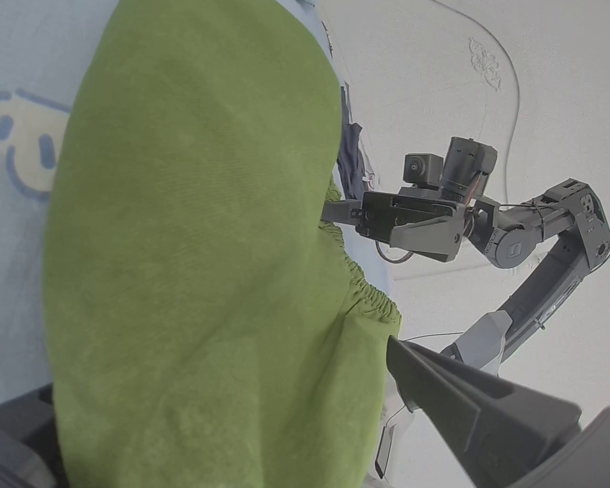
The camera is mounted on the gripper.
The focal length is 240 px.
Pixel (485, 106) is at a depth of 660 millimeters.
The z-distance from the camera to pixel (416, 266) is 804 millimeters.
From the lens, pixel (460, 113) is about 698 millimeters away.
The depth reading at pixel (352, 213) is 251 millimeters.
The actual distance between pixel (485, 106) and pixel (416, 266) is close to 603 millimeters.
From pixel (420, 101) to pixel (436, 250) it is 829 millimeters.
